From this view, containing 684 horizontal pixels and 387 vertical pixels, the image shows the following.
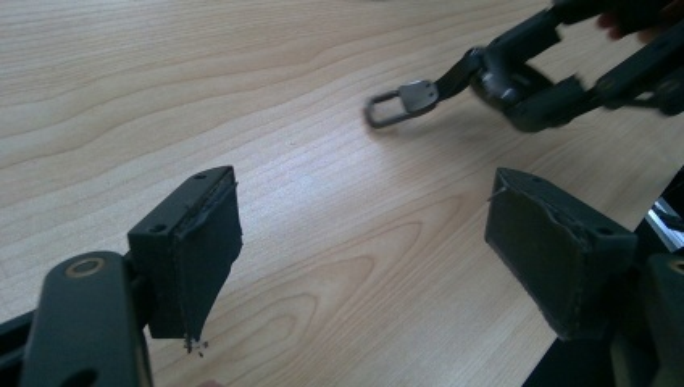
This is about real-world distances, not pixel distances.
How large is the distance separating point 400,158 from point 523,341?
127mm

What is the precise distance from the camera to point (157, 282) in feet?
0.243

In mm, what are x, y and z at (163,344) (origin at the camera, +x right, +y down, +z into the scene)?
(-69, 58, 134)

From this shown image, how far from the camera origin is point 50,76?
15.8 cm

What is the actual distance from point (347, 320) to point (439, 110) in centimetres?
16.0

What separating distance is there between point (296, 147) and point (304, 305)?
8.3 cm

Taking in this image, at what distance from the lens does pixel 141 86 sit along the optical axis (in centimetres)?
17.2

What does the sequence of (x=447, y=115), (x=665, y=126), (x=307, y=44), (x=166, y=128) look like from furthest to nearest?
(x=665, y=126), (x=447, y=115), (x=307, y=44), (x=166, y=128)

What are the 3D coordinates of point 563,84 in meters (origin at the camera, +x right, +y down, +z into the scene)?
(0.114, -0.056, 0.179)

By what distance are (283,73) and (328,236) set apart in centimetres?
10.2

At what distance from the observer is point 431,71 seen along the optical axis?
0.262 meters

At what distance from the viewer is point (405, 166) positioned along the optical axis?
0.707 ft

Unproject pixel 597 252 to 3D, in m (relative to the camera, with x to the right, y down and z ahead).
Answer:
(0.049, 0.011, 0.067)

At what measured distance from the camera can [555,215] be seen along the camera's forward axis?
7.6 cm

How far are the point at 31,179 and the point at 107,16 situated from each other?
95 millimetres

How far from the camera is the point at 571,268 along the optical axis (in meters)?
0.071

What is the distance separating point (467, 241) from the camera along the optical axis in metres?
0.211

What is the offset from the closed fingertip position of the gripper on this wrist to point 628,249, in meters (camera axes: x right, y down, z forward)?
(0.050, 0.015, -0.041)

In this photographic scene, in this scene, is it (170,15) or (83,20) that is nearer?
(83,20)

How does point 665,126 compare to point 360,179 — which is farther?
point 665,126

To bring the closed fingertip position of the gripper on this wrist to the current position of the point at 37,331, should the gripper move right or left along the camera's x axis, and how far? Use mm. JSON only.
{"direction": "left", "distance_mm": 54}

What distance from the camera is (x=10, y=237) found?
130 millimetres

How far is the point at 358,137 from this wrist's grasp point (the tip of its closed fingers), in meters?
0.107

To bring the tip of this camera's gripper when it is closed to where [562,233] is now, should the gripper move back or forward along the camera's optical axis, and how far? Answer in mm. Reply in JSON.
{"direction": "back", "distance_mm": 35}

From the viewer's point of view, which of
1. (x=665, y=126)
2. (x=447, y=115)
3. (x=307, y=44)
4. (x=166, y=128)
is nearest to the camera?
(x=166, y=128)

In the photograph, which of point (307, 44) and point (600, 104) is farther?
point (307, 44)
